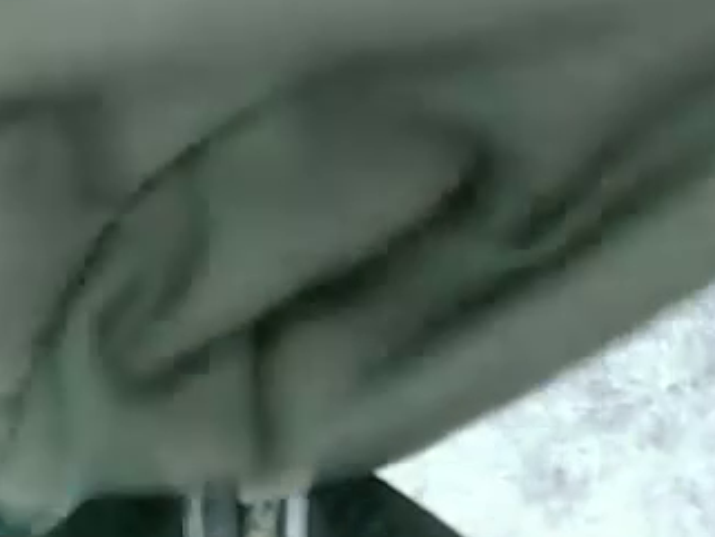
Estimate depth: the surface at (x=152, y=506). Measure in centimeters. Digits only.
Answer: 13.4
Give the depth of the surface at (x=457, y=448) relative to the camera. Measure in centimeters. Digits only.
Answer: 16.0
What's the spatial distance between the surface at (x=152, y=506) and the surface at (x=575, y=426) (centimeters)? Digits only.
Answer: 6.7
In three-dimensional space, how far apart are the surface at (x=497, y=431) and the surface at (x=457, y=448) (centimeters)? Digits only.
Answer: 0.7
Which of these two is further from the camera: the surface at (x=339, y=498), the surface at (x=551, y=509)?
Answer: surface at (x=551, y=509)
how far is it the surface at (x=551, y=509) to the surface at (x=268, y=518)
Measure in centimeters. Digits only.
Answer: 4.9
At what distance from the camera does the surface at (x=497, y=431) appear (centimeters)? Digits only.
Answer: 15.9
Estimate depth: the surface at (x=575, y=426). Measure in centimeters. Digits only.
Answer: 15.9
